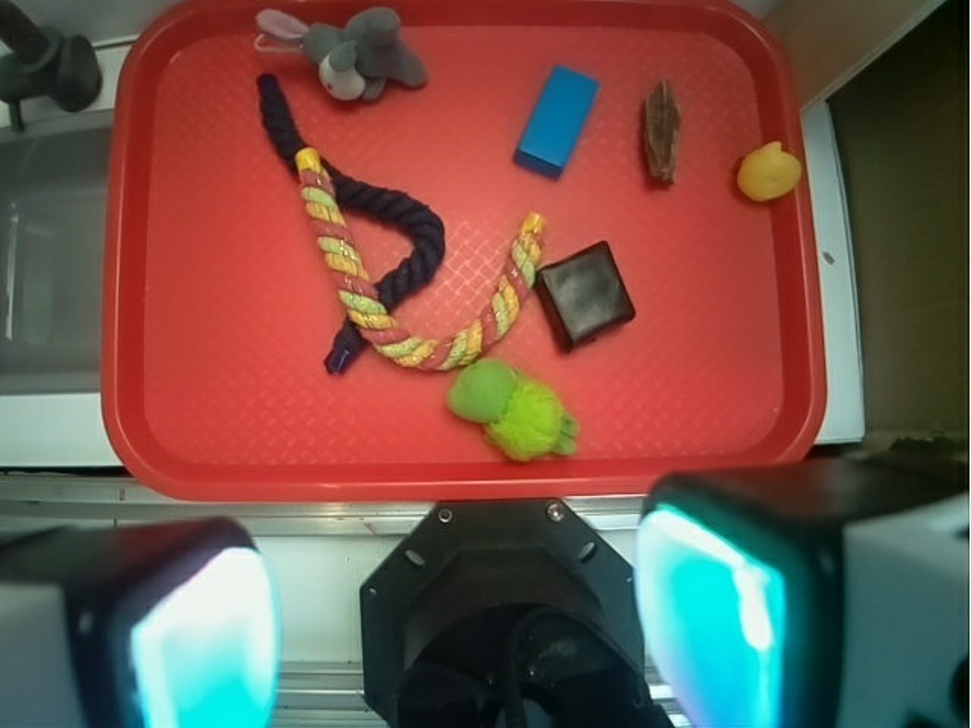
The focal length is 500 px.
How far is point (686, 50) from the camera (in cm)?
30.4
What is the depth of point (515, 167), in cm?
29.6
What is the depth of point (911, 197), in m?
0.259
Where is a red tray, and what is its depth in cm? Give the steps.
Position in the image: (223, 405)
Edge pixels: (108, 251), (813, 251)
Apparent size = 813 - 108 = 705 px
Real size ~ 40.9 cm
Distance from the camera = focal length * real size / apparent size = 500 * 40.9 / 705 = 29.0 cm
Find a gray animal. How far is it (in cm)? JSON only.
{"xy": [355, 59], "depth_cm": 26.8}
